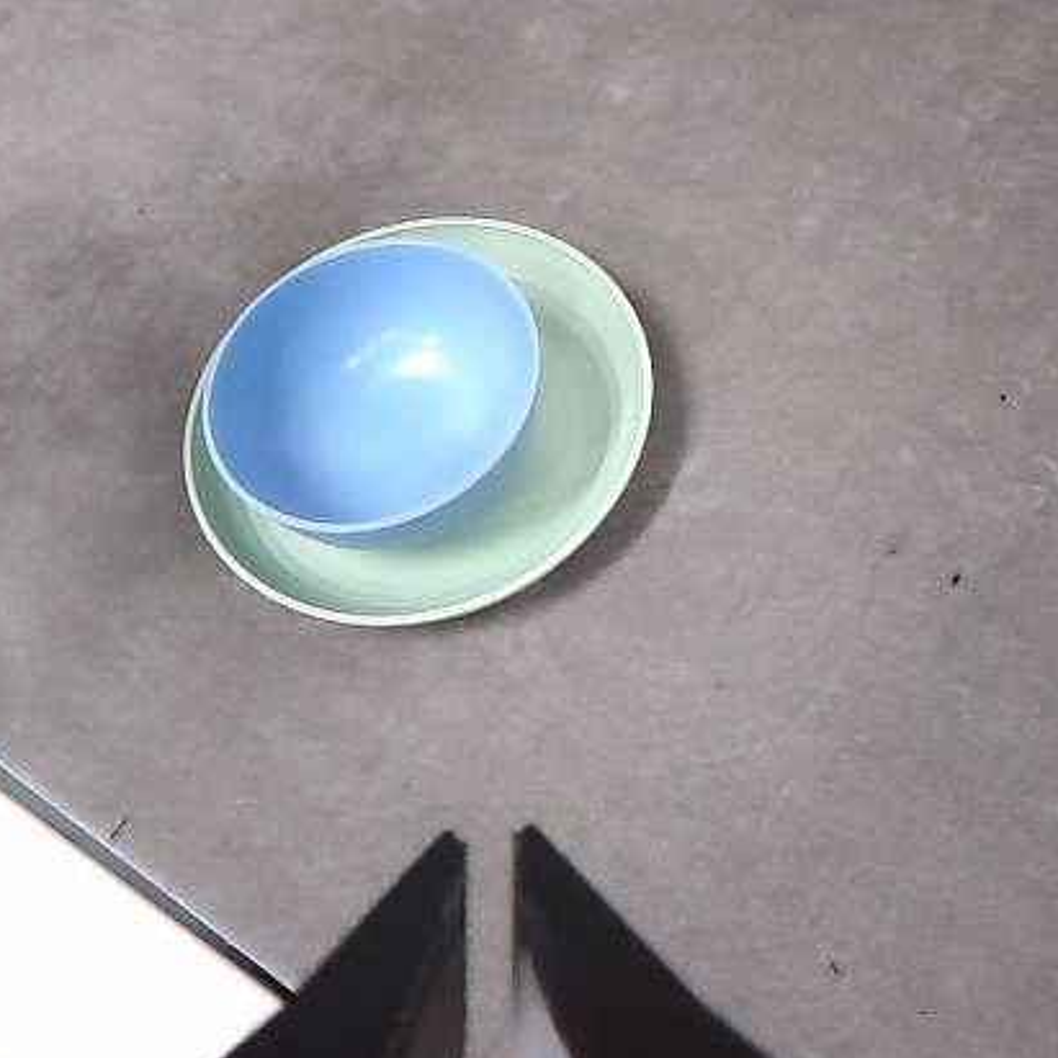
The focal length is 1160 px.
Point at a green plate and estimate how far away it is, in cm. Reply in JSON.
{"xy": [575, 459], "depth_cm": 47.1}
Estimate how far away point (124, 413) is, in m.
0.538
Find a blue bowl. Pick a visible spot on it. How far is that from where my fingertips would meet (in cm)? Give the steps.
Where the fingertips would meet: at (493, 870), depth ≈ 12.3 cm
Blue bowl: at (374, 382), depth ≈ 50.1 cm
Ahead = object depth - fingertip depth = 50.1 - 12.3 = 37.8 cm
Right of the fingertips ≈ -4.8 cm
Down from the fingertips ≈ -12.0 cm
Distance = √(ahead² + right² + down²) = √(37.8² + (-4.8)² + (-12.0)²) = 39.9 cm
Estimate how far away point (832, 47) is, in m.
0.550
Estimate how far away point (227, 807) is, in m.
0.443
